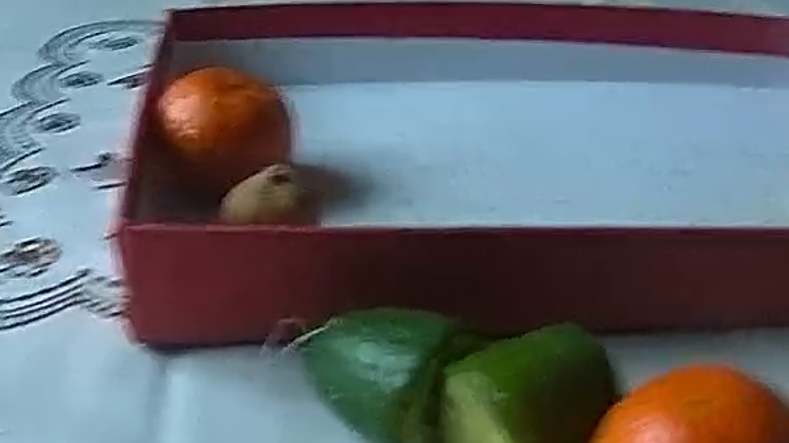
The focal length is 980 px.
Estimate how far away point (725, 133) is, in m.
0.37
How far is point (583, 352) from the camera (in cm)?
19.3
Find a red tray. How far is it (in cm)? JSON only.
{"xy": [605, 168], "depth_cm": 33.4}
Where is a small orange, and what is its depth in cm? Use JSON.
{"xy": [225, 128], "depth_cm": 28.6}
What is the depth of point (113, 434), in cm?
21.5
